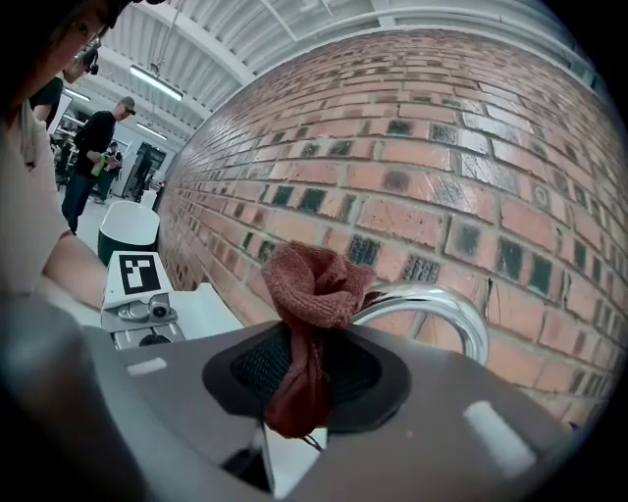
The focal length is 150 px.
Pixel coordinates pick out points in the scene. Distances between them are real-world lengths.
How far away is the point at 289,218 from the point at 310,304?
0.747 ft

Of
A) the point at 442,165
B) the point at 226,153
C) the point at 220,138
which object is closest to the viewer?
the point at 442,165

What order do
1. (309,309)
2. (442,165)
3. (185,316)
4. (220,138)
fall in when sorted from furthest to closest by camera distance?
(220,138) → (185,316) → (442,165) → (309,309)

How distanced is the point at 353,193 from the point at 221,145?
85.8 centimetres

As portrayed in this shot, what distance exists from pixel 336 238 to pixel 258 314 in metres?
0.210

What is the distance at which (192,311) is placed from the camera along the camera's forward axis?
296 mm

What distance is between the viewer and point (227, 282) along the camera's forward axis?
0.339 metres

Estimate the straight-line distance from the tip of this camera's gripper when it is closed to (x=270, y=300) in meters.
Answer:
0.178

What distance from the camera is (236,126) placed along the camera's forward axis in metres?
0.605

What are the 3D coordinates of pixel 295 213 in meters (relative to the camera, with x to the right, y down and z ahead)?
(-0.033, -0.066, 0.273)

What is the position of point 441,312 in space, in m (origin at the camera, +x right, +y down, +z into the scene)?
(0.089, 0.045, 0.080)

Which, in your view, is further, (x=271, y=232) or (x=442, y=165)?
(x=271, y=232)

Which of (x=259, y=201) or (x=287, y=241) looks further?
(x=259, y=201)

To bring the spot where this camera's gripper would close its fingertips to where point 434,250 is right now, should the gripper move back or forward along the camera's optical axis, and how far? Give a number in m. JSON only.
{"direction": "forward", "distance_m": 0.050}

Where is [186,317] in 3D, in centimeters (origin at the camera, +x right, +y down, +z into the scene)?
(-31.1, 17.0, 28.0)

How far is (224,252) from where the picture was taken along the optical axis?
0.370 m

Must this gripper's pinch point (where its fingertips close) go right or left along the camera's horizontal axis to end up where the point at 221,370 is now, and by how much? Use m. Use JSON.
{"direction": "left", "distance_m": 0.028}

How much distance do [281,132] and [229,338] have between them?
1.619 feet

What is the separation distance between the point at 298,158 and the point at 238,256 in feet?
0.876

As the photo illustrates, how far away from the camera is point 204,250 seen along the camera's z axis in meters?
0.439

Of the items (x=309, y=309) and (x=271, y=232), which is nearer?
(x=309, y=309)

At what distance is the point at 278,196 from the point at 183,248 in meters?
0.634

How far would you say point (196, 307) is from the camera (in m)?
0.308

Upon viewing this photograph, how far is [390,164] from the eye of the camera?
0.666 ft

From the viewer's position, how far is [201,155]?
0.865m

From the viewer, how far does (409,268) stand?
0.551 feet

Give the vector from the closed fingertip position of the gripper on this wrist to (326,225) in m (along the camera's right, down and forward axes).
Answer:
(0.028, -0.089, 0.130)
